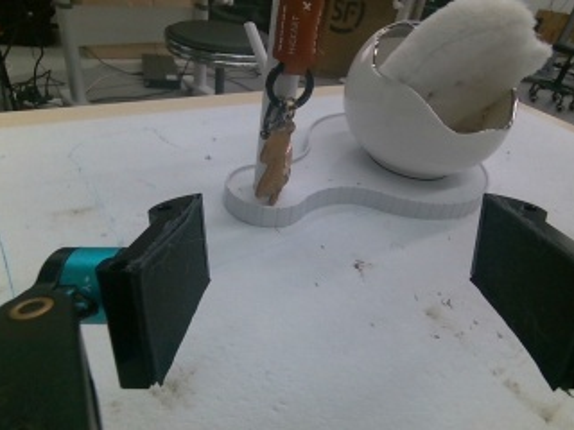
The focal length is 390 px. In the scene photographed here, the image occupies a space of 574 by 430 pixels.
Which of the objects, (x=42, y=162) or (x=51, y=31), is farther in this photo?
(x=51, y=31)

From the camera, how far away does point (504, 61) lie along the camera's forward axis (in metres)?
0.25

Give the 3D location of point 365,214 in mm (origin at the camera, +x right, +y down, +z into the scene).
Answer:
(58, -1, 286)

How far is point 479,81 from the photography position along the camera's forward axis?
26.8 centimetres

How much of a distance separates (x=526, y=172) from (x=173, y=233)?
17.08 inches

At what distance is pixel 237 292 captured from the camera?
208 mm

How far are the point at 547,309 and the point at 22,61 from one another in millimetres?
2449

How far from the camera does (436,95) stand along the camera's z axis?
10.79 inches

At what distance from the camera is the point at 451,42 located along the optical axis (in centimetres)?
23.6

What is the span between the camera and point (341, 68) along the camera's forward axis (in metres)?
2.61

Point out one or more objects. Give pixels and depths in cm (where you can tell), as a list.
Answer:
- keyring [277, 153]
- white egg-shaped bowl [415, 115]: 26.0 cm
- orange tag [300, 27]: 18.7 cm

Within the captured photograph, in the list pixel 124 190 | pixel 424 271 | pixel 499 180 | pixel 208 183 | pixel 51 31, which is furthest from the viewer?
pixel 51 31

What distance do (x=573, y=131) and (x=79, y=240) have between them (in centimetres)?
65.7

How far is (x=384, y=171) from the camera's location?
31.8 centimetres

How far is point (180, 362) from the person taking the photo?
0.560ft

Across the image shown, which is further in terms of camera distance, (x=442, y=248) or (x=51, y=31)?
(x=51, y=31)

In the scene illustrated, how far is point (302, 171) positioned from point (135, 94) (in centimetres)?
183.5

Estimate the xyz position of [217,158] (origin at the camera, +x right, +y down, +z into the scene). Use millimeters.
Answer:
(-56, -46, 320)
